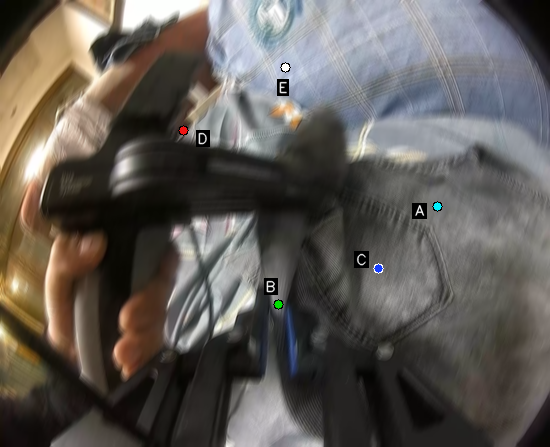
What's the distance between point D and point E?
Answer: 32.3 centimeters.
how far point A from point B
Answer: 14.2 centimeters.
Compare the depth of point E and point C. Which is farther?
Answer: Point E.
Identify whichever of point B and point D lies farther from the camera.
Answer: Point D.
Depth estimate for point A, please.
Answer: 12.9 centimeters.
